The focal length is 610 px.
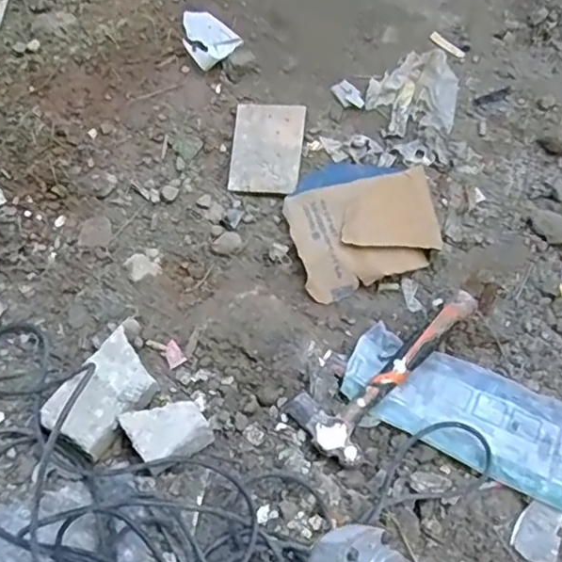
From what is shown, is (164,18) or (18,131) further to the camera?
(164,18)

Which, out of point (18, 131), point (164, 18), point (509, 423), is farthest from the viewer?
point (164, 18)

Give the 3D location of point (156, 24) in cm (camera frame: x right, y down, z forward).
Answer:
(-19.8, -40.7, 96.3)

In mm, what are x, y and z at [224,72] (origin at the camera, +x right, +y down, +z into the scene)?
(-87, -319, 930)

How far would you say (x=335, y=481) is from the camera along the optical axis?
65.3cm

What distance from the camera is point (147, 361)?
731 millimetres

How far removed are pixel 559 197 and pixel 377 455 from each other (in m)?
0.434

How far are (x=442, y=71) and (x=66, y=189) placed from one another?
22.35 inches

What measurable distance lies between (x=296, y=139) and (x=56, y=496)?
21.53 inches

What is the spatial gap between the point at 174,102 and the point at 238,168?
16.0 centimetres

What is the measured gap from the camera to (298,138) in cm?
86.8

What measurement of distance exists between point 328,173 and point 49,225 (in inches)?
15.13

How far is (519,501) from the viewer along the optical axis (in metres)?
0.660

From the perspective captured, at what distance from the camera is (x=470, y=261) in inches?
30.98

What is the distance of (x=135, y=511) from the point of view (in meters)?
0.625

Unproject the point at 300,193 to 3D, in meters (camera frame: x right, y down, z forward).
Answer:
(0.027, -0.118, 0.819)

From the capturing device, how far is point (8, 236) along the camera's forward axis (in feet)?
2.617

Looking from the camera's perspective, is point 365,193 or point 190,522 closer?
point 190,522

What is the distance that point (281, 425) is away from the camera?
683 mm

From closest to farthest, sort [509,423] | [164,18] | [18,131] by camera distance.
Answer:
[509,423], [18,131], [164,18]

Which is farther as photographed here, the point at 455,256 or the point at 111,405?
the point at 455,256

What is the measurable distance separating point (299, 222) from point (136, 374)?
28.6 cm

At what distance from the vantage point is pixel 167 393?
0.712m
